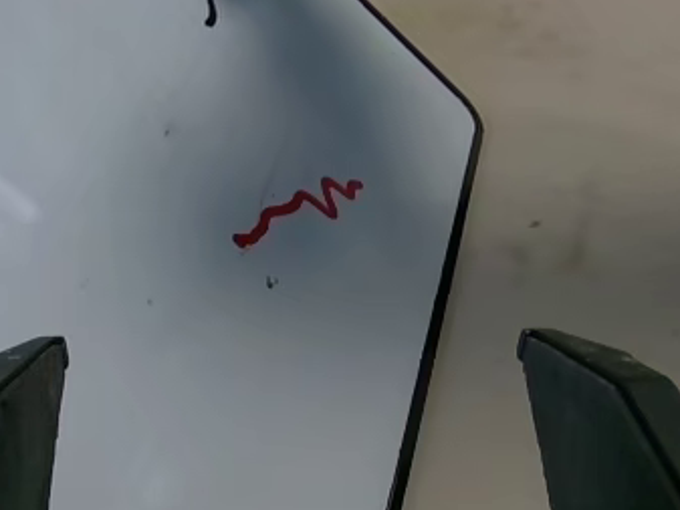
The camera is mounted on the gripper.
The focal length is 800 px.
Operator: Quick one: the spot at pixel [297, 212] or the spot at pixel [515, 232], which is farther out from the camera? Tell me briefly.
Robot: The spot at pixel [515, 232], by depth.
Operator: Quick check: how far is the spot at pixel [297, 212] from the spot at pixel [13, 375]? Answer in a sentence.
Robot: I'd say 15.6cm.
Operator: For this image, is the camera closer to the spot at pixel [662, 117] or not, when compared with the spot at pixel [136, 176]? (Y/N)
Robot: N
